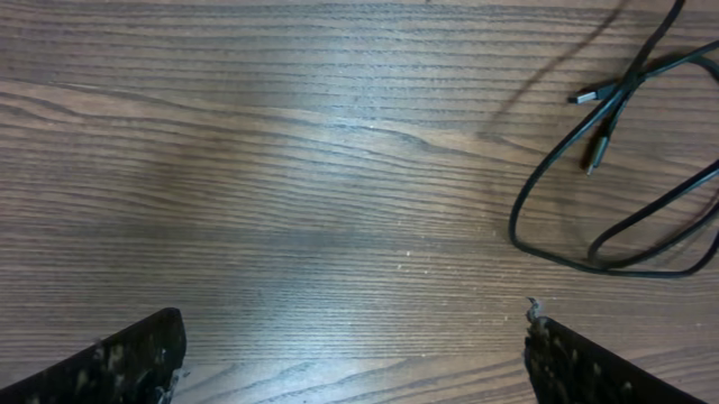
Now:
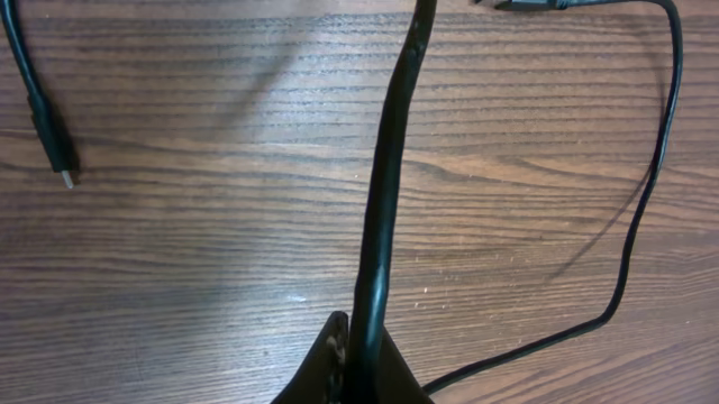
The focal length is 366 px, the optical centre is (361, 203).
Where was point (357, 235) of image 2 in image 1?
[343, 193]
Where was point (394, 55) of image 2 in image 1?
[378, 38]
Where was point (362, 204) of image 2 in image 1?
[347, 166]
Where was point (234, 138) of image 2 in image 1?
[241, 101]
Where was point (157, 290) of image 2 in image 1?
[171, 225]
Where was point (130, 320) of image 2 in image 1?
[148, 249]
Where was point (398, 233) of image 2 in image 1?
[380, 196]
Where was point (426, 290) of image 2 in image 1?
[408, 253]
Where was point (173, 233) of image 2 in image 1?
[187, 177]
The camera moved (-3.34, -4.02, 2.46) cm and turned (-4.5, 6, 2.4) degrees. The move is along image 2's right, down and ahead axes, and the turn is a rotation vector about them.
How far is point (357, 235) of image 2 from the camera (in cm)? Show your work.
In image 1: (343, 193)
Lens distortion: small
Corrected for the turn = (343, 193) rotated by (4.5, -6, -2.4) degrees = (303, 165)
Shift in y = 165 − 235 = -70 px
Pixels from centre = 165 − 203 = -38 px
Depth = (focal length × move down − pixels from centre × move ahead) ÷ shift = (366 × (-4.02) − (-38) × 2.46) ÷ (-70) = (-1471.32 − (-93.48)) ÷ (-70) = -1377.84 ÷ (-70) = 19.7 cm
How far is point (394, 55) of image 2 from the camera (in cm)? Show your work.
In image 1: (378, 38)
Lens distortion: small
Corrected for the turn = (378, 38) rotated by (4.5, -6, -2.4) degrees = (332, 2)
Shift in x = 332 − 394 = -62 px
Pixels from centre = 332 − 361 = -29 px
Depth = (focal length × move right − pixels from centre × move ahead) ÷ shift = (366 × (-3.34) − (-29) × 2.46) ÷ (-62) = (-1222.44 − (-71.34)) ÷ (-62) = -1151.1 ÷ (-62) = 18.6 cm
